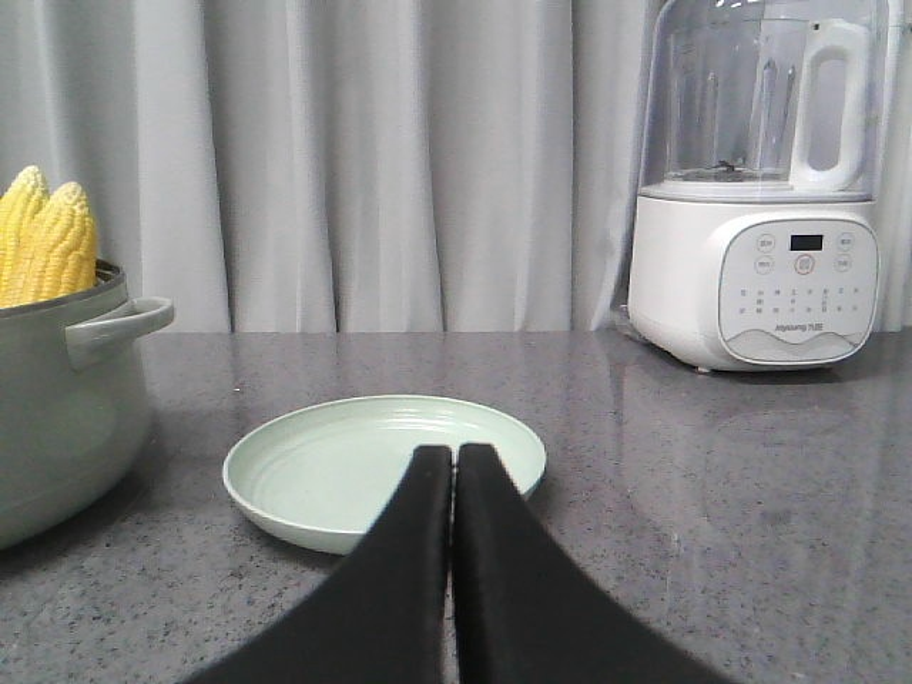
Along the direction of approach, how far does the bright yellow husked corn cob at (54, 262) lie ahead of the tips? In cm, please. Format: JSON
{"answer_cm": 32.1}

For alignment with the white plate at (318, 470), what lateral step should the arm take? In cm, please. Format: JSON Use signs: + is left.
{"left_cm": 8.6}

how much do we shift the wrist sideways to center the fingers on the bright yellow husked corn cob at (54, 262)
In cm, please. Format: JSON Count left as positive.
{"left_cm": 24.2}

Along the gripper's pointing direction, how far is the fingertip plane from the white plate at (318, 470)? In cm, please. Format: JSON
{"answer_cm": 29.4}

